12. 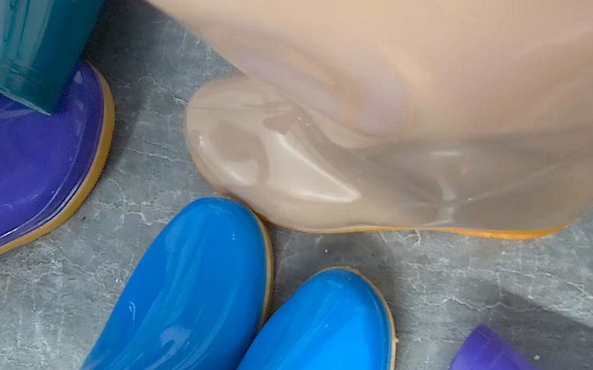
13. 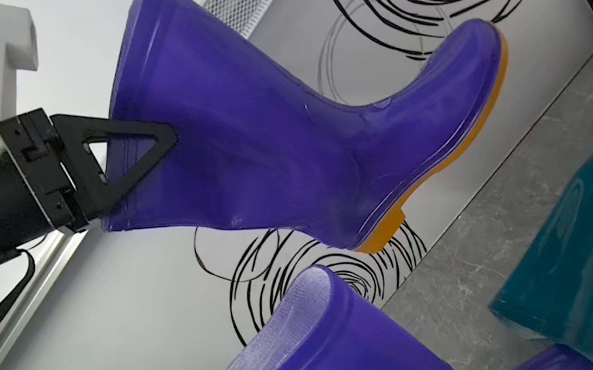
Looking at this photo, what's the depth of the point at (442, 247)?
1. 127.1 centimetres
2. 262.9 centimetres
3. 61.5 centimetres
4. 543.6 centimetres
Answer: 3. 61.5 centimetres
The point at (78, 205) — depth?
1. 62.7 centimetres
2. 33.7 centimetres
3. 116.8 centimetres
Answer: 2. 33.7 centimetres
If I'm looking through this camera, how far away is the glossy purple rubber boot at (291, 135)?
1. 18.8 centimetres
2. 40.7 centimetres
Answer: 2. 40.7 centimetres
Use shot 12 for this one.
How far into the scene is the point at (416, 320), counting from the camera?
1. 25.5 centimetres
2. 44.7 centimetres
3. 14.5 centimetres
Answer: 1. 25.5 centimetres
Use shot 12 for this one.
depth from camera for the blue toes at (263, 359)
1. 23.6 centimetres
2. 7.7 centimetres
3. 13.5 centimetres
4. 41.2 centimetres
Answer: 1. 23.6 centimetres
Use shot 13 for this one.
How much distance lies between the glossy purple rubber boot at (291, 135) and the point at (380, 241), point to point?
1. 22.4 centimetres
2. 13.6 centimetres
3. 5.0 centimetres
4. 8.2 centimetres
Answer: 2. 13.6 centimetres
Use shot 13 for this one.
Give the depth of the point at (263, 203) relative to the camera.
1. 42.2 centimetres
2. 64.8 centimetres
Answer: 1. 42.2 centimetres
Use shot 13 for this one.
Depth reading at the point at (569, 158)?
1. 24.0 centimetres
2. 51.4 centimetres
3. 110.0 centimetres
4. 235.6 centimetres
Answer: 2. 51.4 centimetres
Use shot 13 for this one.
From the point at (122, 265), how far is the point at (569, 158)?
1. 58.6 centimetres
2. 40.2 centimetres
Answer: 1. 58.6 centimetres
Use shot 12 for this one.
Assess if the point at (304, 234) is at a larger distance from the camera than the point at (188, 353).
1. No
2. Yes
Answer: 2. Yes
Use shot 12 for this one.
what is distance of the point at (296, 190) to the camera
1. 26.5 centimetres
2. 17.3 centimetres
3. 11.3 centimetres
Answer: 1. 26.5 centimetres
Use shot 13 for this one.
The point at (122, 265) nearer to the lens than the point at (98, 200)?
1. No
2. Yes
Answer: 1. No
